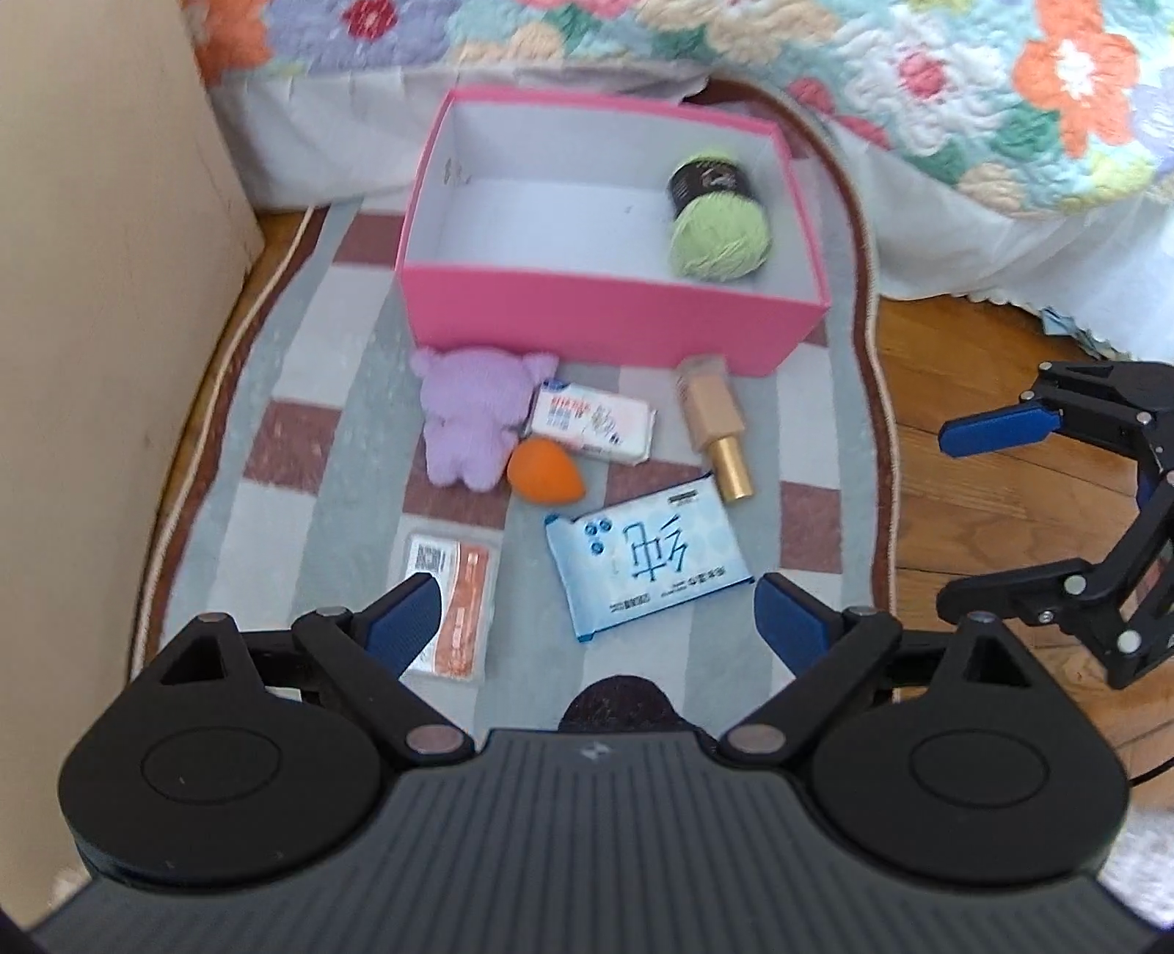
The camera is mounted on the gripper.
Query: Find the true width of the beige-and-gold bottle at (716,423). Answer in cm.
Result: 4.0 cm, roughly.
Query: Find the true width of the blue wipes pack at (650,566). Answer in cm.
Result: 7.4 cm, roughly.
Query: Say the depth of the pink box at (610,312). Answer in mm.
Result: Looks like 350 mm.
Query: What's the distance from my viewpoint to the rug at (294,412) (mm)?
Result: I'd estimate 365 mm.
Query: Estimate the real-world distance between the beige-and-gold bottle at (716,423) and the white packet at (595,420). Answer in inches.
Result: approx 3.3 in
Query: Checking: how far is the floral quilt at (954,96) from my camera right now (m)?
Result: 0.288 m or so.
